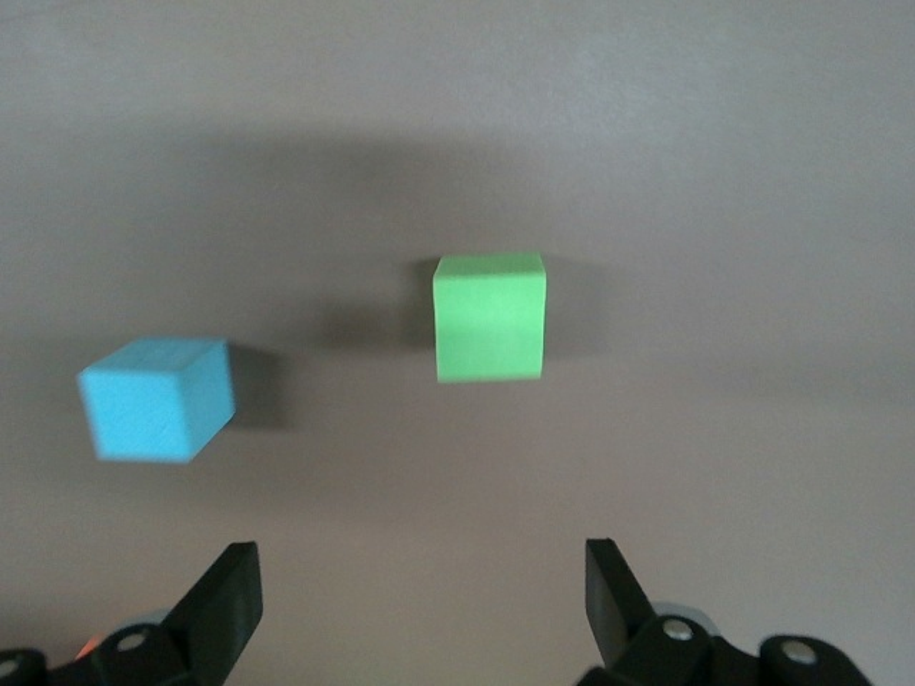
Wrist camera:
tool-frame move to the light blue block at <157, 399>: 17 cm left, 1 cm up, 17 cm forward
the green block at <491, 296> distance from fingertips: 16 cm
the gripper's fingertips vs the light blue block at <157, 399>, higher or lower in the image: lower
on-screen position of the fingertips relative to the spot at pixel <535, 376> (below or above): below
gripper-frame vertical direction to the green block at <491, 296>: up
